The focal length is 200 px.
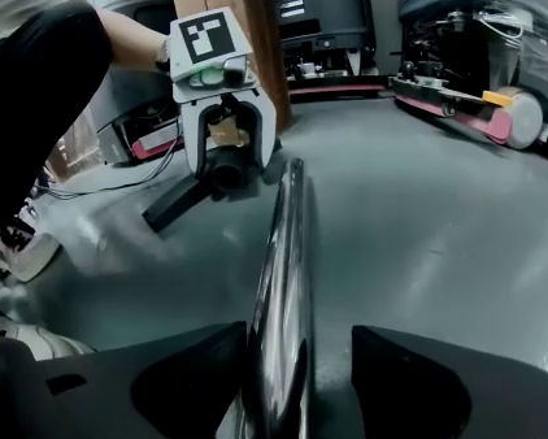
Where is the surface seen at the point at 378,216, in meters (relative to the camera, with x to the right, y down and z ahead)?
(0.103, -0.004, 0.177)

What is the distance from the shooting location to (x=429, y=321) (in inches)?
3.67

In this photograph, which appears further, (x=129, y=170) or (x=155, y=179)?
(x=129, y=170)

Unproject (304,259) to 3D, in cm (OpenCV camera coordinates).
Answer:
(1.9, 2.5, 12.2)

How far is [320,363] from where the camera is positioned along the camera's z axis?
0.10 metres

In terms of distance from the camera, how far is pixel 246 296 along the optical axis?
5.64 inches

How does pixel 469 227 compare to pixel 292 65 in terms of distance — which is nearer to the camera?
pixel 469 227

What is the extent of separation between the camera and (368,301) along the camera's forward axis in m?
0.12

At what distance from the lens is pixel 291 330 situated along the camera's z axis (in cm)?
9.2

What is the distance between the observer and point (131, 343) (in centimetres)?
12.7

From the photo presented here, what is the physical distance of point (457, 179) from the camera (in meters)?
0.20

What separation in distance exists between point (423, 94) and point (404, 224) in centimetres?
45.2

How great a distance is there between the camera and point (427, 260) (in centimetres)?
12.7

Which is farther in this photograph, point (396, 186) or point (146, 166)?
point (146, 166)

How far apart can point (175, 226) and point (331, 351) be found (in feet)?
0.73

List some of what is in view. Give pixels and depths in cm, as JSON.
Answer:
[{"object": "wand", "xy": [282, 272], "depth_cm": 11.4}]

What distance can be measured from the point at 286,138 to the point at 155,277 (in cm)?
36.9

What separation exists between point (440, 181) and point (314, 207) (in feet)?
0.58
